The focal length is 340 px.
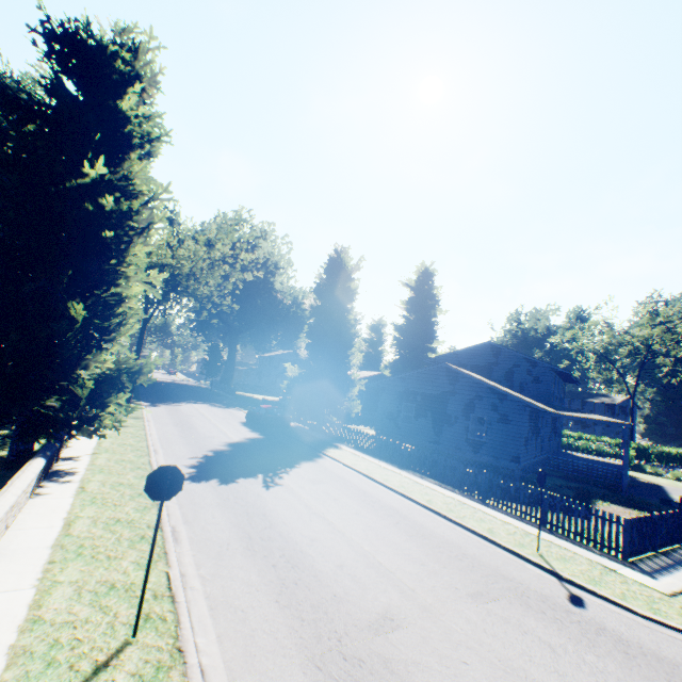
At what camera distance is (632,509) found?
57.3 feet

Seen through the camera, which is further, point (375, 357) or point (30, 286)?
point (375, 357)

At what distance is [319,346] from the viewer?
27359 millimetres

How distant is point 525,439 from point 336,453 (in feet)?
39.3

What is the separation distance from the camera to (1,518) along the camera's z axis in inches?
241

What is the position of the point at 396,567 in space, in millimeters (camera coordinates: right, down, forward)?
(1312, 5312, 8000)

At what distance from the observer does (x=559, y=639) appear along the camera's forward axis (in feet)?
20.6

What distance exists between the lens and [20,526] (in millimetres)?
7109

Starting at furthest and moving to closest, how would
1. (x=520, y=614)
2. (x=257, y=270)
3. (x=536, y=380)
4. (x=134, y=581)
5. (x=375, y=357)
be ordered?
(x=375, y=357) > (x=257, y=270) > (x=536, y=380) > (x=520, y=614) > (x=134, y=581)

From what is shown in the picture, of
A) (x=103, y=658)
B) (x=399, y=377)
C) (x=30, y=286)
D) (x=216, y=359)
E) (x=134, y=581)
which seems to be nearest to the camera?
(x=103, y=658)

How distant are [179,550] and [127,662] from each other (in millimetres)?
3107

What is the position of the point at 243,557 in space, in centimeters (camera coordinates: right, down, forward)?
(-212, 472, 743)

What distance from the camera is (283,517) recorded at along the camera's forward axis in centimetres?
988

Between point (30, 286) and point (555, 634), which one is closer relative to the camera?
point (555, 634)

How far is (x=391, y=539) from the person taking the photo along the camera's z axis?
948cm

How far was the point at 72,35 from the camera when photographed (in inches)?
453

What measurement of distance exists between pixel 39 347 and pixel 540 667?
14946 millimetres

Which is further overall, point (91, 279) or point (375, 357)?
point (375, 357)

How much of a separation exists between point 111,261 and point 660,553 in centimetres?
2128

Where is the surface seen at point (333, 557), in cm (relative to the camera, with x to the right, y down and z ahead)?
(-19, 508, 799)

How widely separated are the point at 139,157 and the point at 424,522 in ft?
58.0

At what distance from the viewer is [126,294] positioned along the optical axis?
12.4 metres

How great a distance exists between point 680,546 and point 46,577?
19.0 meters
